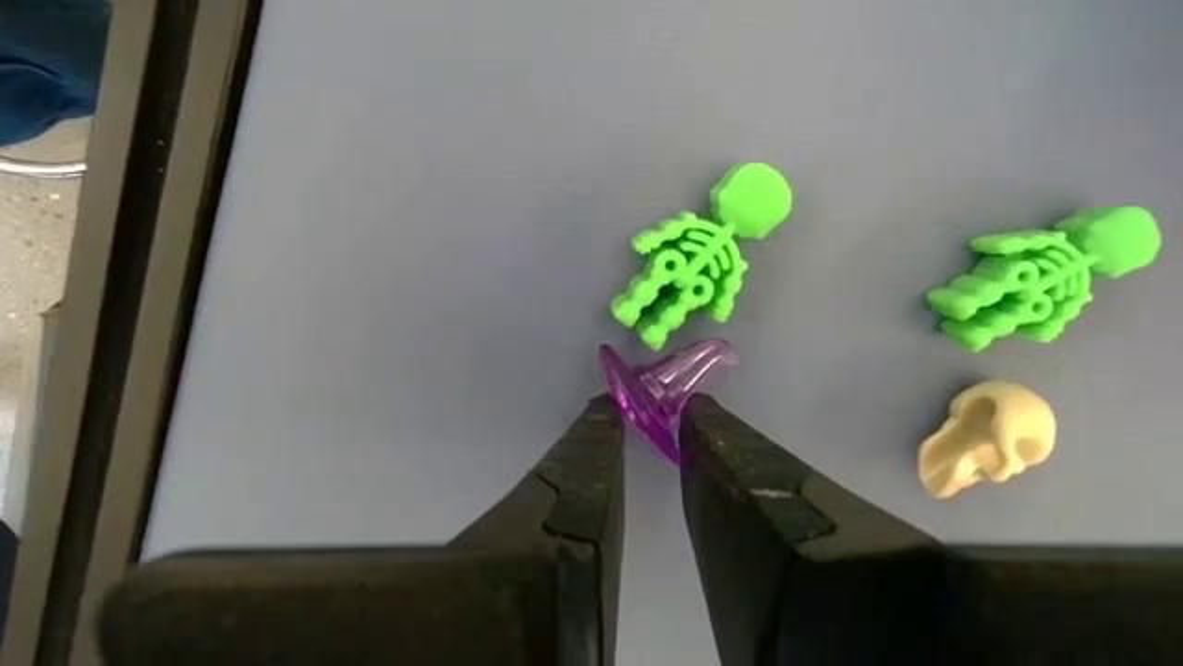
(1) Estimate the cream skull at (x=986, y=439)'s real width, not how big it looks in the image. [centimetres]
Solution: Roughly 1.7 centimetres
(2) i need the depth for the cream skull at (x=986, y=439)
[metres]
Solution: Roughly 0.104 metres
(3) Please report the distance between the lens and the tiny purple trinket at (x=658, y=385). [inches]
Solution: Roughly 4.2 inches
